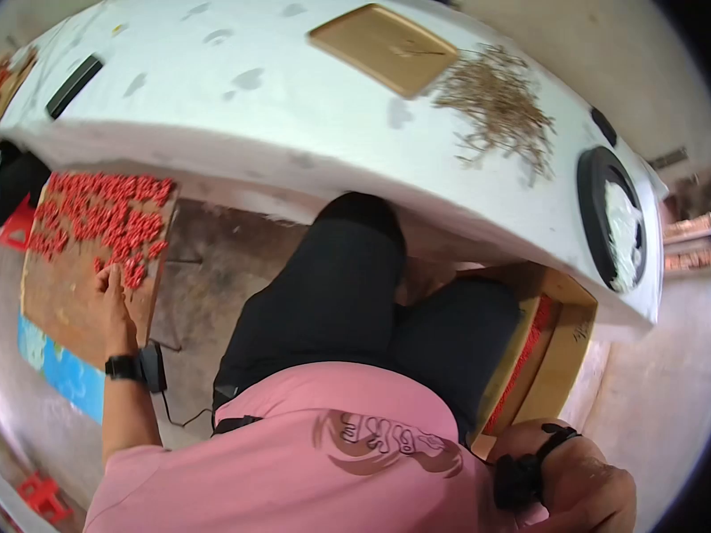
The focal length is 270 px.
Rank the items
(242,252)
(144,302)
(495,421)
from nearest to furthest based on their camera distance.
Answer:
(144,302) → (495,421) → (242,252)

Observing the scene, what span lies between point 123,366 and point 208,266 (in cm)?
70.3

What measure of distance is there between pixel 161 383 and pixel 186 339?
27.49 inches

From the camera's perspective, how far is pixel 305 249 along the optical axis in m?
0.436

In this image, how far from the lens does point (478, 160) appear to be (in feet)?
1.026

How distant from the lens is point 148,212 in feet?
1.374

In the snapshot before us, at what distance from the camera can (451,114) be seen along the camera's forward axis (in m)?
0.319

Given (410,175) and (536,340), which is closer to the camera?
(410,175)

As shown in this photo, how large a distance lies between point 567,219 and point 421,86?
302 millimetres

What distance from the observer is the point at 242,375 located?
32.4cm

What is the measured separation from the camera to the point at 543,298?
2.140 ft

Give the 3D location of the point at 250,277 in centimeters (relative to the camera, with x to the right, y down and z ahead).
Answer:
(-36.6, 3.9, 90.7)

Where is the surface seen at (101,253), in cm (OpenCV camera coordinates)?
(-54.5, -2.8, 39.8)

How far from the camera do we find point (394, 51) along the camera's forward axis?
0.319m

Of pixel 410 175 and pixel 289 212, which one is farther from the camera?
pixel 289 212

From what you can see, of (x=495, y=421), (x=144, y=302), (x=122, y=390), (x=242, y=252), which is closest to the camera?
(x=122, y=390)

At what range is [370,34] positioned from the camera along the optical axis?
313 mm

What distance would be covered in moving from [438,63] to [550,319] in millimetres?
702

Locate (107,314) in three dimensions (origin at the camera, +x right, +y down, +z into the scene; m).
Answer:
(-0.342, 0.069, 0.259)

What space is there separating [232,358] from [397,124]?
0.399 m

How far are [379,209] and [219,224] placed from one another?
26.80 inches

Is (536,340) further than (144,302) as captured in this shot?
Yes

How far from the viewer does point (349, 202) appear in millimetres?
464
